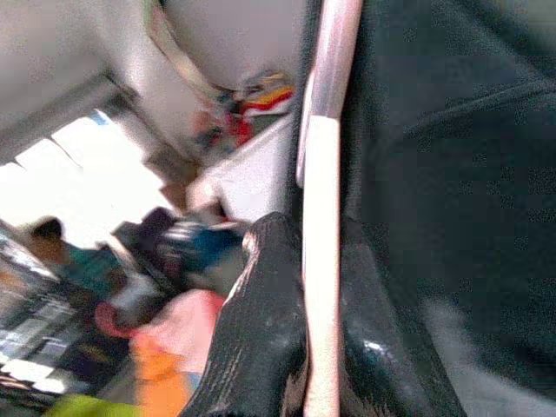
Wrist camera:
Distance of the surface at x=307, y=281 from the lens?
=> about 2.5 inches
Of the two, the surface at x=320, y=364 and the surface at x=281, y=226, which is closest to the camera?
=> the surface at x=320, y=364
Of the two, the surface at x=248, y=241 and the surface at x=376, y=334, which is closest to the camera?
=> the surface at x=376, y=334
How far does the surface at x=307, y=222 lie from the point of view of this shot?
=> about 2.7 inches
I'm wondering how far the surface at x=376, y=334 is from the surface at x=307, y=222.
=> about 0.9 inches
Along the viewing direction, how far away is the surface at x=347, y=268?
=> about 2.7 inches
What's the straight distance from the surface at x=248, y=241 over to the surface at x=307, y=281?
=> about 0.9 inches
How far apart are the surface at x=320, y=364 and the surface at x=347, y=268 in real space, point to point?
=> about 0.7 inches
